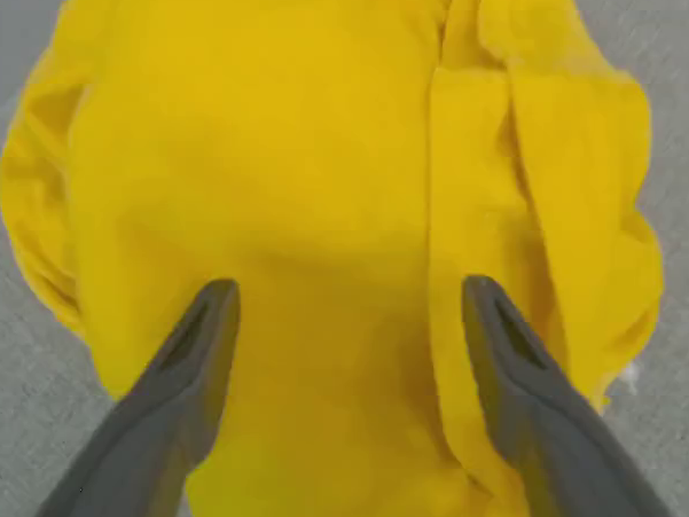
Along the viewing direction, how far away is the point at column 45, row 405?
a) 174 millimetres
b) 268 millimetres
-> a
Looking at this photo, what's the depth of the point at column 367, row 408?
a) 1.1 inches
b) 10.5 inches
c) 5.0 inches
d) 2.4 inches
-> c
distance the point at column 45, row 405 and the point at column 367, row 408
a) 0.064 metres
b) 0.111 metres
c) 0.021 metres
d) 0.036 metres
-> b
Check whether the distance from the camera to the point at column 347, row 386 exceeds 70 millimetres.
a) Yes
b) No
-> a
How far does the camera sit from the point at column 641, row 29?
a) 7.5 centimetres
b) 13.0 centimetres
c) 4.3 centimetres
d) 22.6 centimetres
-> d
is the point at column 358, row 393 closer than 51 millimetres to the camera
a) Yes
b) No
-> b
